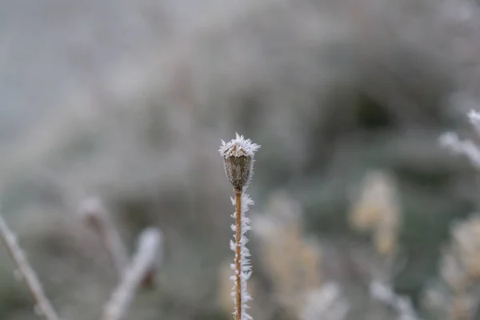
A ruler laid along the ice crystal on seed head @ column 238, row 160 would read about 1.8 centimeters.
